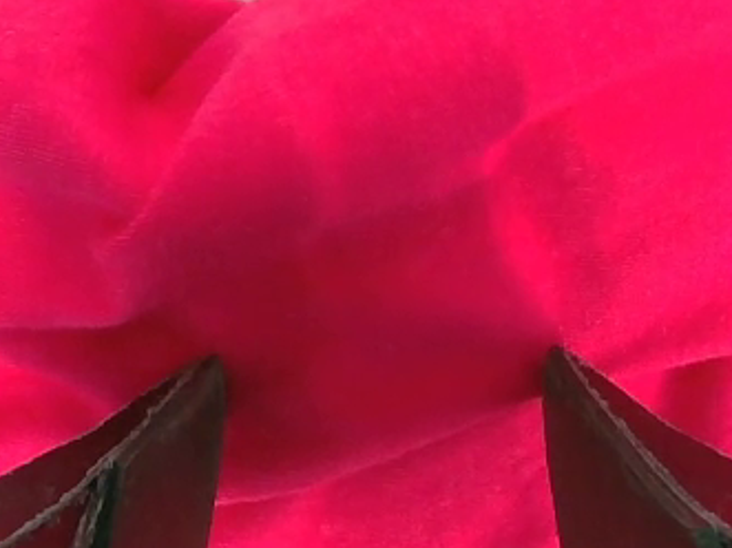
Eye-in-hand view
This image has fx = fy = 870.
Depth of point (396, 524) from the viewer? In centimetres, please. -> 15.9cm
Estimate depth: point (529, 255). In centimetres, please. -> 13.6cm
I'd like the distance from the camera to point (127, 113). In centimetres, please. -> 12.9cm
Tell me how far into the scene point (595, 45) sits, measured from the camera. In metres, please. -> 0.121m
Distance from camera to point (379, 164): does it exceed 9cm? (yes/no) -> yes
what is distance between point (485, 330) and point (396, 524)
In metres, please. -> 0.043m
